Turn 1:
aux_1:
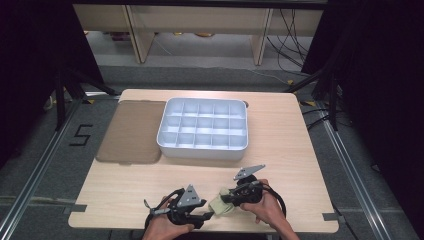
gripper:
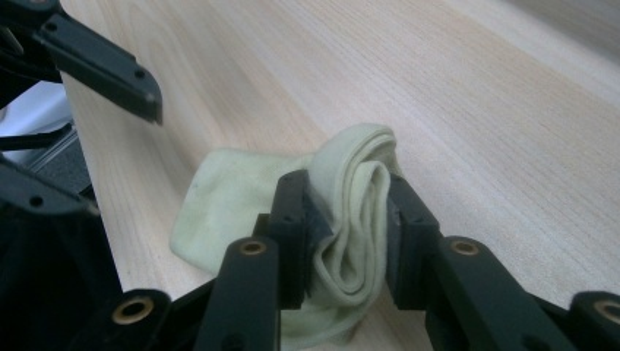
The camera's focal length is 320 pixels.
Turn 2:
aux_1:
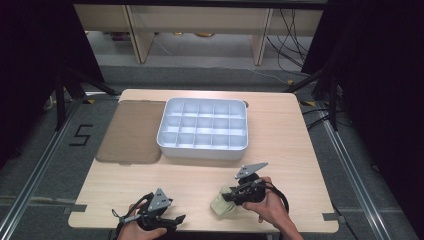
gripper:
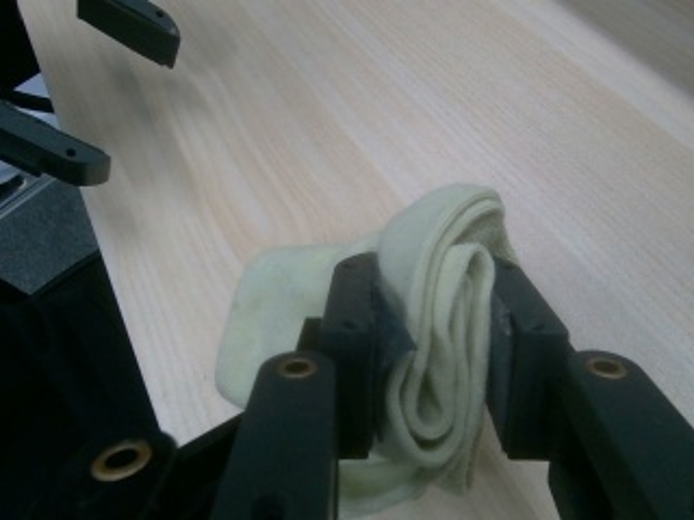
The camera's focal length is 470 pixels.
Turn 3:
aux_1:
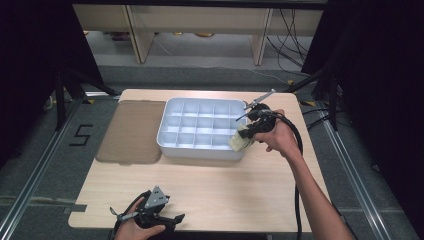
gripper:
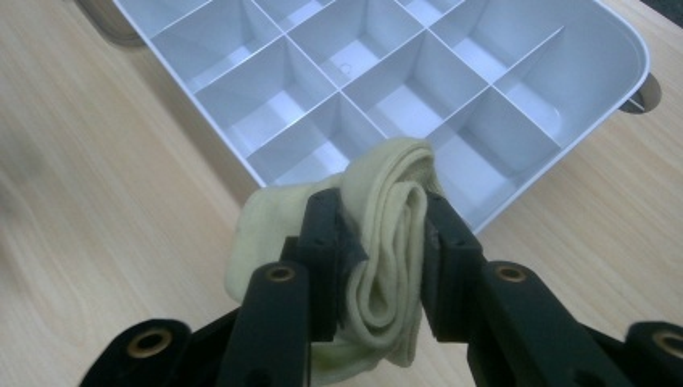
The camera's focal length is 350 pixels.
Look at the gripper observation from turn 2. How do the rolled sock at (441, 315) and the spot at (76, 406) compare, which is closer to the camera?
the rolled sock at (441, 315)
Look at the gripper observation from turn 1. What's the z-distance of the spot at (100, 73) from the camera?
about 0.105 m
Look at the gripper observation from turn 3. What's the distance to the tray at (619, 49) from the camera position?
about 0.225 m
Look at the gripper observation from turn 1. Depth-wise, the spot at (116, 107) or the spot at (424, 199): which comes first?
the spot at (424, 199)
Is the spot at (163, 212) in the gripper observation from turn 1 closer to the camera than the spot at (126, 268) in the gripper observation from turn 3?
yes
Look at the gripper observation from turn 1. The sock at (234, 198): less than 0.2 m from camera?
yes
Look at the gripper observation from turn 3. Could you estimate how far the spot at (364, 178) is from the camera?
about 0.091 m
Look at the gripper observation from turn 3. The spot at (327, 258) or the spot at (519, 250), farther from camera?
the spot at (519, 250)
